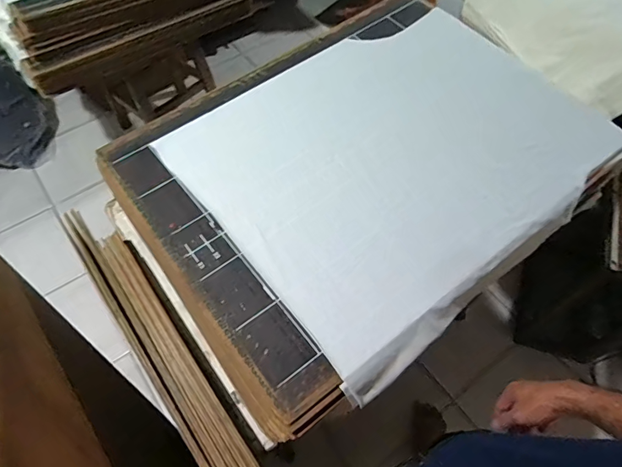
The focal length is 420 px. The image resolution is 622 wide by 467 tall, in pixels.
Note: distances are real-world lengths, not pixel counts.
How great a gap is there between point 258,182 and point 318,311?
10.13 inches

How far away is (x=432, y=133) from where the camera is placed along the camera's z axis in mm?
778

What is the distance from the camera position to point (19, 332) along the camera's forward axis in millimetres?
639

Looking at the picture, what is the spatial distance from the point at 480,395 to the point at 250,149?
4.615 ft

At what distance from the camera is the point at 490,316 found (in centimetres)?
161.2

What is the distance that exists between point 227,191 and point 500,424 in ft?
1.844

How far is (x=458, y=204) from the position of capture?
0.710 metres

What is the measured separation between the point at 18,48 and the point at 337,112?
110.9 centimetres

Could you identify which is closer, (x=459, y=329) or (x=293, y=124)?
(x=293, y=124)

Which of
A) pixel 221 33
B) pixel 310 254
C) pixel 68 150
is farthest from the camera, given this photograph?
pixel 221 33

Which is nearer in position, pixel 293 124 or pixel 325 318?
pixel 325 318

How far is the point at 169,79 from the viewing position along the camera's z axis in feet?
6.530

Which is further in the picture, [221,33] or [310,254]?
[221,33]

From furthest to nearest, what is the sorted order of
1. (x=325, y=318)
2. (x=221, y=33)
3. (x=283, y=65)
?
(x=221, y=33) > (x=283, y=65) > (x=325, y=318)

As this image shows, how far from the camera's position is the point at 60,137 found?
204.8cm

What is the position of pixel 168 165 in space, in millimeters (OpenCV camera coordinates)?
(-253, -118, 753)

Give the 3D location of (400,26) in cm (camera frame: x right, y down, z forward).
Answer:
(19.4, -44.5, 93.6)

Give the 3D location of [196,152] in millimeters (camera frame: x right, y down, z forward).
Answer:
(-208, -146, 777)

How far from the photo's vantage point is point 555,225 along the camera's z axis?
0.697 m

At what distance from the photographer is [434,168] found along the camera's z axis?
74.3 centimetres

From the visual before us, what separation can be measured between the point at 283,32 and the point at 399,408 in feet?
6.578

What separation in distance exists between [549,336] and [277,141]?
1307mm

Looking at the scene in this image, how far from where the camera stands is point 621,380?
1.421 metres
